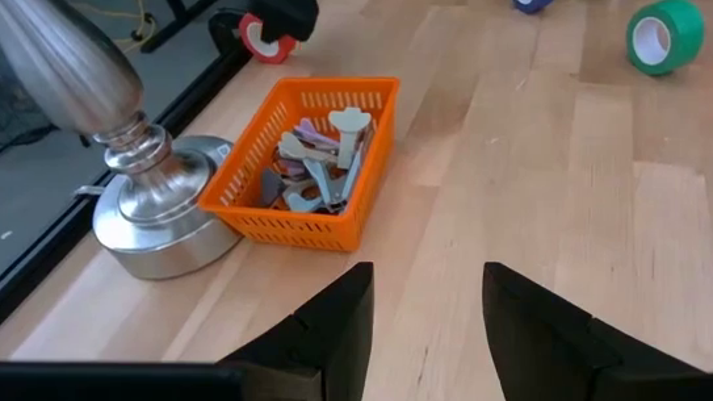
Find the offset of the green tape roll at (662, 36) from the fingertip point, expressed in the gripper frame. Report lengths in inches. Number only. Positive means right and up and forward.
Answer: (9.1, 2.8, 11.9)
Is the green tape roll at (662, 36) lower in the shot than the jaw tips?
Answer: no
